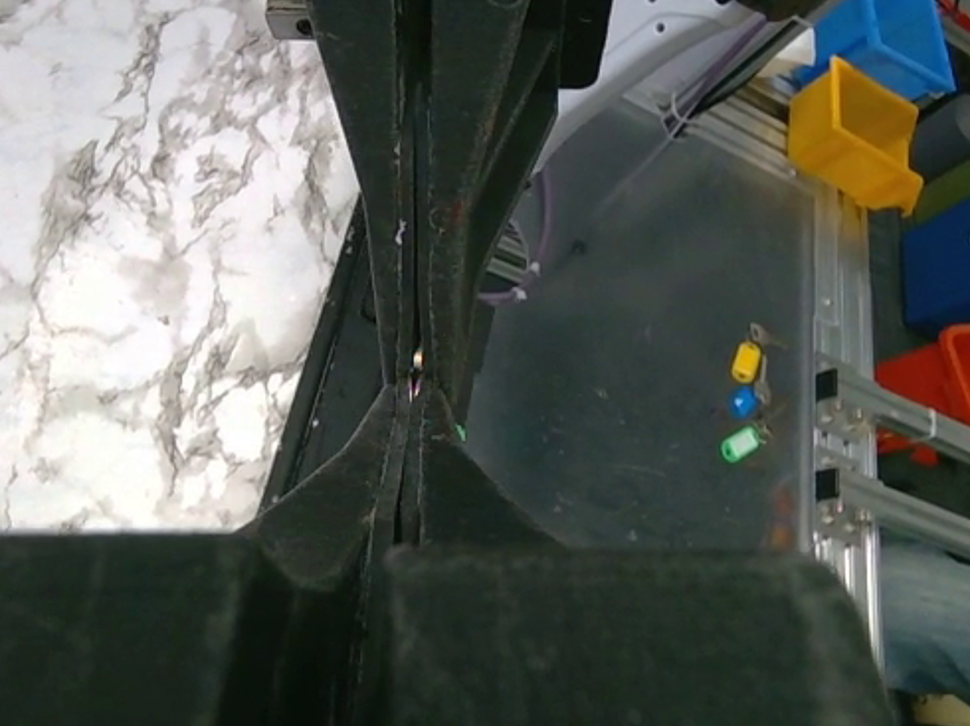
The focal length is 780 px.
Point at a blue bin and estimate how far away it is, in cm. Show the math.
Location: (887, 26)
Edge pixels: (815, 52), (941, 26)
Size in the image = sqrt((941 - 815)^2 + (52 - 26)^2) = 129 px
True size ≈ 16.3 cm
Depth = focal length * true size / size in the image = 780 * 16.3 / 129 = 98.6 cm
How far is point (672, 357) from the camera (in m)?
0.76
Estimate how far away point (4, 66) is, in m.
0.59
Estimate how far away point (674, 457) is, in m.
0.72
